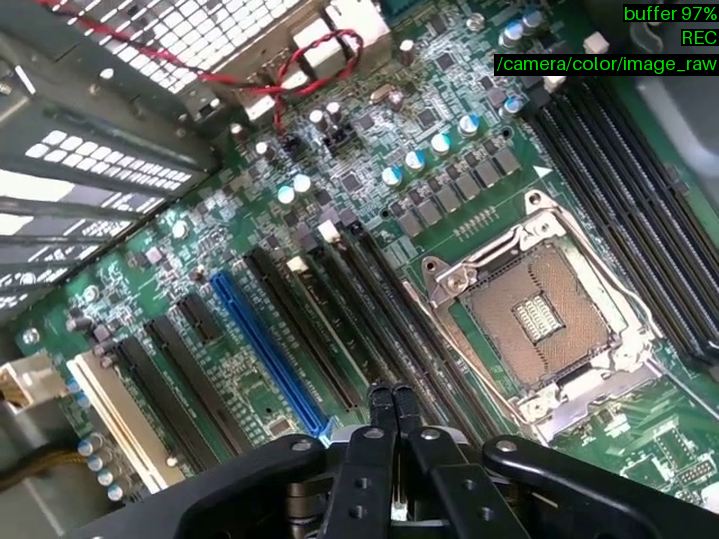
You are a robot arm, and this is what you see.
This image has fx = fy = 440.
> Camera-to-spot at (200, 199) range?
21.8 cm.
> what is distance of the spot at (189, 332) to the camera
22.3 cm.
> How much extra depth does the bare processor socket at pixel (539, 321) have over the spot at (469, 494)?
12.5 cm.
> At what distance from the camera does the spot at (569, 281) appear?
20.2 cm.
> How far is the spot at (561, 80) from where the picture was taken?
18.2 cm.
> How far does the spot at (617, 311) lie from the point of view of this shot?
20.3 cm.
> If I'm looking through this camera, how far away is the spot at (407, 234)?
20.4 cm.
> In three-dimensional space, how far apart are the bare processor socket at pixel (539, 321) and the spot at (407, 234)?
7.4 cm.
